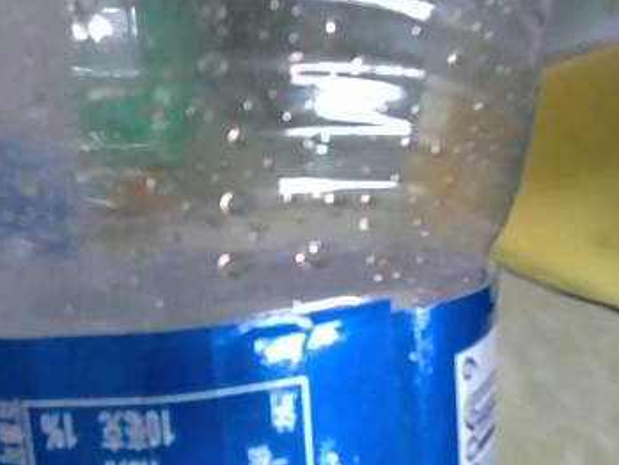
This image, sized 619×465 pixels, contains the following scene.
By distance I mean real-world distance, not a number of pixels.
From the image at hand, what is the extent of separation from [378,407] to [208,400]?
0.037 feet

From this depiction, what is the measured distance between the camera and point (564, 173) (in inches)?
5.91

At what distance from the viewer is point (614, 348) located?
499 millimetres

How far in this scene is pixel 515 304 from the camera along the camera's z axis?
46.5cm

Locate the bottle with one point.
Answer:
[203,263]

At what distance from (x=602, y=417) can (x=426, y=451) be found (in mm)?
448

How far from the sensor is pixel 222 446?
0.137ft

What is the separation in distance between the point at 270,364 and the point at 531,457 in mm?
392

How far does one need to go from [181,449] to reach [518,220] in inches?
4.66

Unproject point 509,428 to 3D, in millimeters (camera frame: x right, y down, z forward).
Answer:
(111, 110, 399)

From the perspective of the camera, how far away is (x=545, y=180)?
0.149m

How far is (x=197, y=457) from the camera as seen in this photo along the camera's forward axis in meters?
0.042

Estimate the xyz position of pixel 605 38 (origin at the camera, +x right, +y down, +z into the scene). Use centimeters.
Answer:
(14.6, -9.6, 37.4)

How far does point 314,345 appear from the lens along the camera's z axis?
4.4 centimetres

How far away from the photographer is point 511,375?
42.6cm
